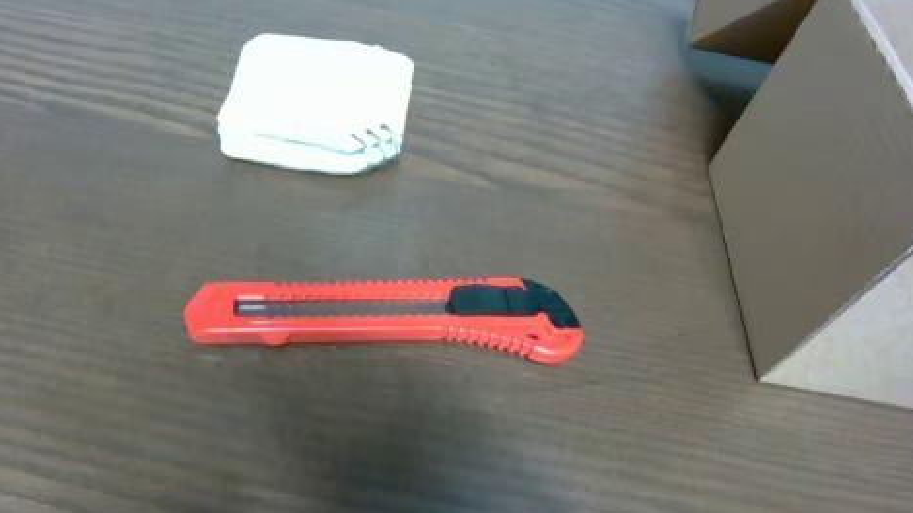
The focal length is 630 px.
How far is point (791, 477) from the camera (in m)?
0.232
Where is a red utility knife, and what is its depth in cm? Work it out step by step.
Pixel: (504, 313)
Edges: (193, 301), (577, 323)
Size in pixels = sqrt((577 - 193)^2 + (323 - 301)^2) = 385 px
Actual size ≈ 14.3 cm
Distance from the camera = focal length * actual size / size in pixels = 630 * 14.3 / 385 = 23.4 cm
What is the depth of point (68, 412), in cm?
20.6
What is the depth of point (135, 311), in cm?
23.1
